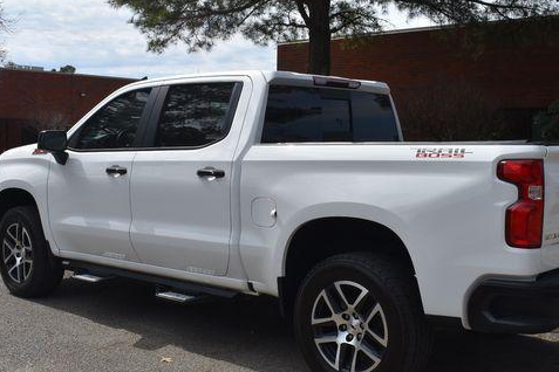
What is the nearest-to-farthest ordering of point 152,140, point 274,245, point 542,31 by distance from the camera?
point 274,245 < point 152,140 < point 542,31

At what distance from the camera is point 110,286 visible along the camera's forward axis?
278 inches

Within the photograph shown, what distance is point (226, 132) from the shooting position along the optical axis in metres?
4.71

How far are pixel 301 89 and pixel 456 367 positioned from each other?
7.36ft

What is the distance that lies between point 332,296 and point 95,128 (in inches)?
109

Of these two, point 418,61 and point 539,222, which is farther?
point 418,61

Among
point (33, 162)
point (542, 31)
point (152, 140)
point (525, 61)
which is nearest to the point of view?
point (152, 140)

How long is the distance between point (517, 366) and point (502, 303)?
138 cm

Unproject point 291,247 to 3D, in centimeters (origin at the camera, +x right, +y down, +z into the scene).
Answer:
(8, 40, 437)

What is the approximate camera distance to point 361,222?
403 cm

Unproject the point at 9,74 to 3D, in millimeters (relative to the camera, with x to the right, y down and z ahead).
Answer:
(-15500, -6437, 39473)

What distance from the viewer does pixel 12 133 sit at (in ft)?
132

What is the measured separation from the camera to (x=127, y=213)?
528 cm

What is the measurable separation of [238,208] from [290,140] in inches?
25.2

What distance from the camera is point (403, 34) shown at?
66.5 feet

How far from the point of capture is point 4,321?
5.65m

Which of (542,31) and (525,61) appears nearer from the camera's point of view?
(542,31)

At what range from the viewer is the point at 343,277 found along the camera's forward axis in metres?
3.99

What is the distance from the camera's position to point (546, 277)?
3.44 metres

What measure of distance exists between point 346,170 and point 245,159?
815 mm

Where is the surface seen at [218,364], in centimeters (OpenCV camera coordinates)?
(-42, 123, 466)

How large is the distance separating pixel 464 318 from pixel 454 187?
2.26 ft

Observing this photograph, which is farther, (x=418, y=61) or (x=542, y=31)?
(x=418, y=61)
